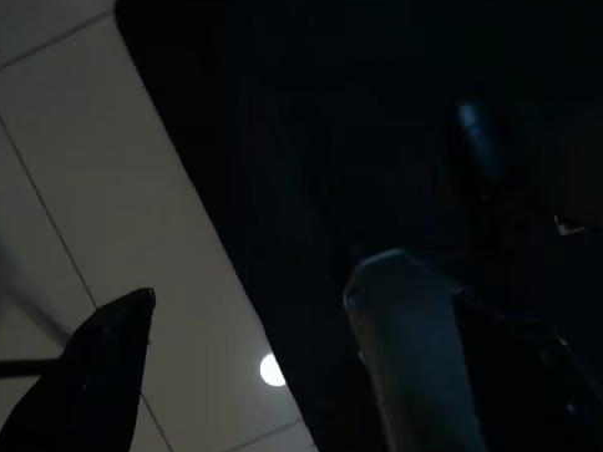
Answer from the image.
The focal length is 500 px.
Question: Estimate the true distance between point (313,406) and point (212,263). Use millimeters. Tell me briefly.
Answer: Estimated: 227 mm.

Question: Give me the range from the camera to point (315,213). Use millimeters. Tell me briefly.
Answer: Roughly 621 mm from the viewpoint.

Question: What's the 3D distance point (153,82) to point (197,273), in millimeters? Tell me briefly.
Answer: Somewhere around 251 mm.

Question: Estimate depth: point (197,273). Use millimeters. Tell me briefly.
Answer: 622 mm, roughly.

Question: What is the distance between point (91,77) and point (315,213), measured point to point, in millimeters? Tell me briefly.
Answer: approx 334 mm

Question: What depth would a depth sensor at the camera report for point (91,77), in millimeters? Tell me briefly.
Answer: About 626 mm.

